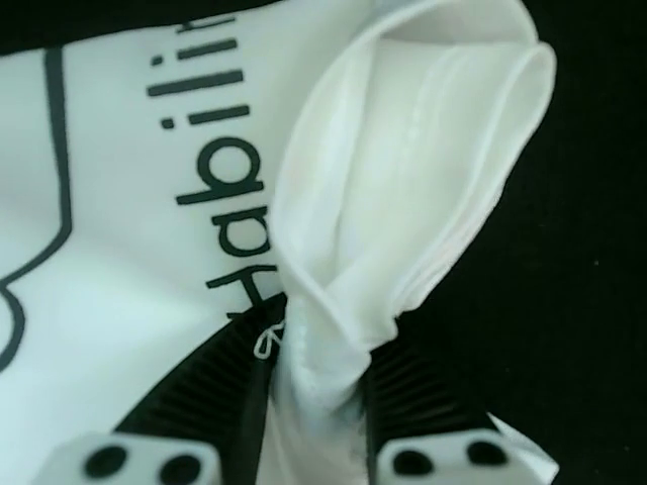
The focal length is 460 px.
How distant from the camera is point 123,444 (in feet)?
0.304

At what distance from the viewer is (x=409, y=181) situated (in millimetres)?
128

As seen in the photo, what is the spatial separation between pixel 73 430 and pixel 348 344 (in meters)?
0.102

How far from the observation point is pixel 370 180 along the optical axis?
0.419ft

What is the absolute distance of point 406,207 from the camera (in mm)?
128

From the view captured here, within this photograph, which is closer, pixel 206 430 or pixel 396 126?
pixel 206 430

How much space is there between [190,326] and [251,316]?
0.083ft

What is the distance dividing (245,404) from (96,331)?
0.064 meters

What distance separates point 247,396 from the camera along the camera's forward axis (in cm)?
11.6

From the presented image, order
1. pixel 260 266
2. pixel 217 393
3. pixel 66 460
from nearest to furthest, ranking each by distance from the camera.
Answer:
pixel 66 460 < pixel 217 393 < pixel 260 266

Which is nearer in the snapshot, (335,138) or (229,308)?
(335,138)

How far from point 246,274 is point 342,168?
0.050m

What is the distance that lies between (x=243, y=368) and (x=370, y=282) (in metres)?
0.042

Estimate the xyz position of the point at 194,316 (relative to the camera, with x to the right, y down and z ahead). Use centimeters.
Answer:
(-4.2, 2.7, 15.4)

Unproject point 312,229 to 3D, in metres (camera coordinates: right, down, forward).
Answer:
(-0.002, -0.002, 0.127)

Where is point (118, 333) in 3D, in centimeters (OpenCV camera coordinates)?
(-6.5, 3.2, 15.0)

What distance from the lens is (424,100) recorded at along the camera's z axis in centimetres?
12.5

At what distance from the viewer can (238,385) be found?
0.389 feet

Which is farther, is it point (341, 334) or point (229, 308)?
point (229, 308)

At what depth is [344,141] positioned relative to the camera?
12.5 centimetres

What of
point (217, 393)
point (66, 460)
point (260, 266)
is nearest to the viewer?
point (66, 460)

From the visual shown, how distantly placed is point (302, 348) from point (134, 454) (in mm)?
51

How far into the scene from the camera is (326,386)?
0.428 ft
